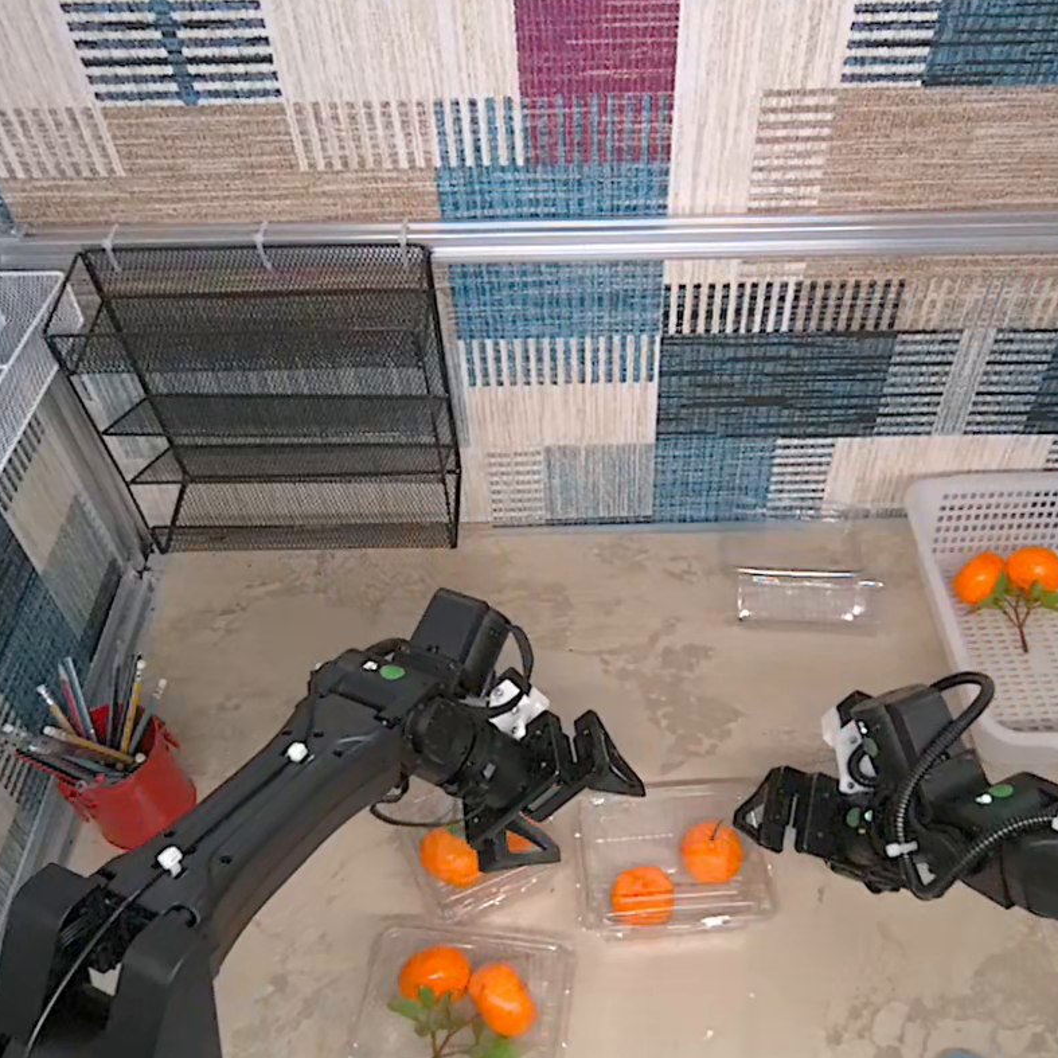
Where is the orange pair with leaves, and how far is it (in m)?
(1018, 580), 1.118 m
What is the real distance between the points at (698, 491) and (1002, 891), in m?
0.70
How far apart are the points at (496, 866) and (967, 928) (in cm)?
45.2
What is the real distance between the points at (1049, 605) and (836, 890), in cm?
41.7
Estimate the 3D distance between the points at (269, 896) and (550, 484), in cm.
77.3
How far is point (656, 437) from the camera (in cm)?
117.8
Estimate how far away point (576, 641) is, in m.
1.13
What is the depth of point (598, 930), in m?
0.86
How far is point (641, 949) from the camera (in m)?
0.91
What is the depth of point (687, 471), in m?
1.22
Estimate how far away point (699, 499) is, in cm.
124.8
